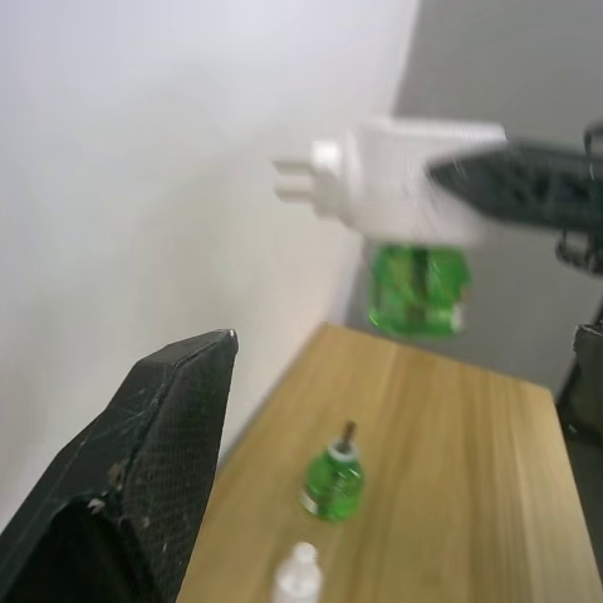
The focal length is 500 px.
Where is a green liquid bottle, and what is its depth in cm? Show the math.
Pixel: (331, 495)
Edges: (311, 464), (363, 477)
Span in pixels = √((363 − 311)² + (477 − 464)²) = 54 px
Real span ≈ 3.7 cm
Distance = focal length × real span ÷ span in pixels = 500 × 3.7 ÷ 54 = 34.3 cm
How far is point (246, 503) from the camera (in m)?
0.337
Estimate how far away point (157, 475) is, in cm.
6.6
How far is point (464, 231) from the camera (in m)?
0.162
